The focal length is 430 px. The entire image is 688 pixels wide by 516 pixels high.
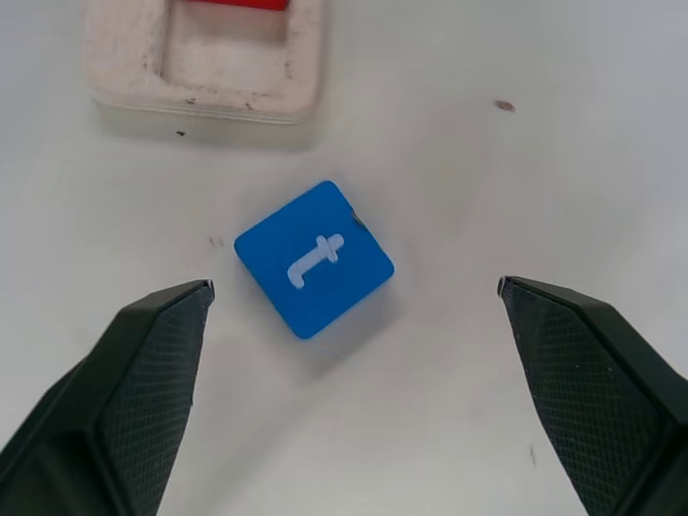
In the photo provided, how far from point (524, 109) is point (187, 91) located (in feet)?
0.355

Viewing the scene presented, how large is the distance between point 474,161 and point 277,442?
0.341 ft

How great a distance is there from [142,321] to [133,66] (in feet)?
0.268

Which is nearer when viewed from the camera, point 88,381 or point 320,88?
point 88,381

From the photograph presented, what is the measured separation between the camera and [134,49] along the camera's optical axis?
4.59 inches

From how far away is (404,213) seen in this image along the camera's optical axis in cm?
13.0

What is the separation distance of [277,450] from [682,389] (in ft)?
0.308

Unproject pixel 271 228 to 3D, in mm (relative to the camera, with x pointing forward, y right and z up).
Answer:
(117, -18, 8)

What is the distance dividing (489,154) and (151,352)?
11.7 cm

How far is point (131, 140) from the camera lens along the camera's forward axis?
125 mm

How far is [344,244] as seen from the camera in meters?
0.119

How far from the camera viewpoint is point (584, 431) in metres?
0.070

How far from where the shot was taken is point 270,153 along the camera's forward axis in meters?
0.129

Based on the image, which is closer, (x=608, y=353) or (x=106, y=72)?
(x=608, y=353)

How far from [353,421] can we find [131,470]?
0.232ft

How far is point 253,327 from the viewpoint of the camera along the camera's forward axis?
0.120 m

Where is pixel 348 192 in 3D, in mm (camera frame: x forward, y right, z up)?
(130, 3, 20)

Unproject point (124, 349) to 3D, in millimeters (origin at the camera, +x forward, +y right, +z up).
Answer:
(65, -33, -14)

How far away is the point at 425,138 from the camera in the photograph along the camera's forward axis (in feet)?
0.439

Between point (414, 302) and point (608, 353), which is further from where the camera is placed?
point (414, 302)

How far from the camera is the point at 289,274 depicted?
0.377ft
